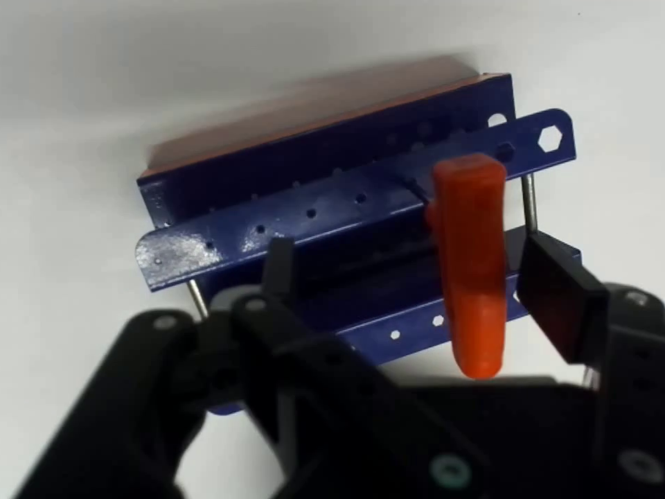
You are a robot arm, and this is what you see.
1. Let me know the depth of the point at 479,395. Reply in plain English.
9.2 centimetres.
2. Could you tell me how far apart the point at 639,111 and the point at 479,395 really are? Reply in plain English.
I get 29.9 centimetres.
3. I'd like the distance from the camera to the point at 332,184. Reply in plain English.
The camera is 22.4 centimetres from the point at 332,184.
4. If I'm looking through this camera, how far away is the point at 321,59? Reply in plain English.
28.3 centimetres from the camera.
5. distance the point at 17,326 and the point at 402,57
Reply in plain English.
They're about 27.0 centimetres apart.
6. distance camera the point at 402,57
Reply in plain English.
It's roughly 28.9 centimetres from the lens.
